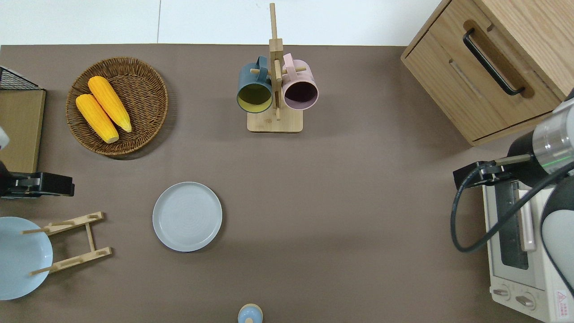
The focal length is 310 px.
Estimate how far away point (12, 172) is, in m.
0.433
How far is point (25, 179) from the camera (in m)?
0.420
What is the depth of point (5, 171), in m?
0.404
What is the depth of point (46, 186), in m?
0.428
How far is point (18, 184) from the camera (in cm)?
41.9
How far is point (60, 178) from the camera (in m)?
0.453
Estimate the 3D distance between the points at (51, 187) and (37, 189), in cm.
2.0
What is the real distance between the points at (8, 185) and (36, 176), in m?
0.031
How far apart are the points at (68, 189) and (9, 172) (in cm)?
7.2
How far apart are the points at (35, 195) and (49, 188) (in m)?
0.037
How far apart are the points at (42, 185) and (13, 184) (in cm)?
3.3
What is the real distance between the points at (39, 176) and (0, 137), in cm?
8.7
